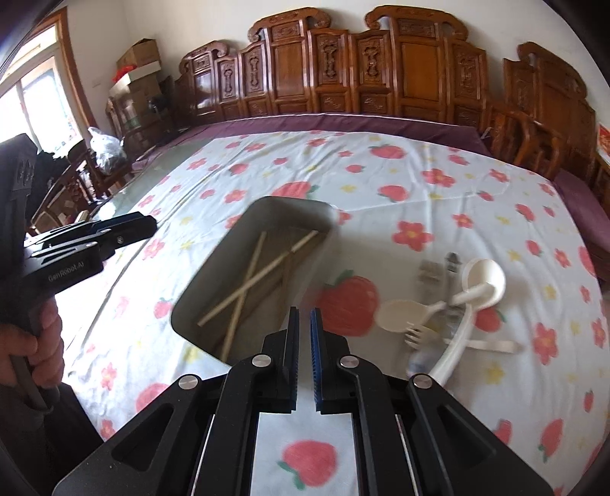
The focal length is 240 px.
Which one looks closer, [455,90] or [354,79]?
[455,90]

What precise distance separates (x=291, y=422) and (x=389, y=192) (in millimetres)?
354

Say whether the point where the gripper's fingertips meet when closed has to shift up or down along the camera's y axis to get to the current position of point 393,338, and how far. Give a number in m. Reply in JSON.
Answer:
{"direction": "down", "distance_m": 0.044}

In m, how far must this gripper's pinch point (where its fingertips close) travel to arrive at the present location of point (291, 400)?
0.063

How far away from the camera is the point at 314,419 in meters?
0.174

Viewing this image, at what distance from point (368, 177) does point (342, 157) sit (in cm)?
10.1

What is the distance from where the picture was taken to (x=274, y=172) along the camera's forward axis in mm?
461

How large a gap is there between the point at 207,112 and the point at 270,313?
1.712 metres

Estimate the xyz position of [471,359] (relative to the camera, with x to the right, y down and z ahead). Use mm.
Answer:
(169, 103, 176)

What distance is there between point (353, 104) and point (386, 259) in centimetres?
108.4

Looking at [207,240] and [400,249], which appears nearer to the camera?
[400,249]

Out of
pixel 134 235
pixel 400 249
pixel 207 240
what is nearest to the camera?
pixel 134 235

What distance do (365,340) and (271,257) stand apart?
158 mm

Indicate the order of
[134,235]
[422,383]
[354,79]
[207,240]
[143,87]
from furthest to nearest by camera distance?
[143,87], [354,79], [207,240], [134,235], [422,383]

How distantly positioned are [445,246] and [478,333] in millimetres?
125

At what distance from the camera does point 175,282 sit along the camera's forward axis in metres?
0.306

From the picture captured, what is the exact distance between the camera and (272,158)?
0.508 m

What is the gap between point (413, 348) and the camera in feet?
0.659

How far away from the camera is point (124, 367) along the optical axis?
22.1 cm

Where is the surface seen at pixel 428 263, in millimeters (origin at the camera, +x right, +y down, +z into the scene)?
(153, 8, 261)

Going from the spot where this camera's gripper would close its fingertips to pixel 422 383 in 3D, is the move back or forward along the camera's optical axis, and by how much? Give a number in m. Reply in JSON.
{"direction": "back", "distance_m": 0.065}

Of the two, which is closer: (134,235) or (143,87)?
(134,235)

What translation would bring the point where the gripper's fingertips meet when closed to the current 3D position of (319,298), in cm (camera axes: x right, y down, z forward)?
(1.6, 0.9, 12.7)

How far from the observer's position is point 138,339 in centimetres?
24.9

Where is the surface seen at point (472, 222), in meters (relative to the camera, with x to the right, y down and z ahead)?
(0.259, -0.054, 0.291)

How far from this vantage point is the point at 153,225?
0.537ft

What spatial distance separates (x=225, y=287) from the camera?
28.1cm
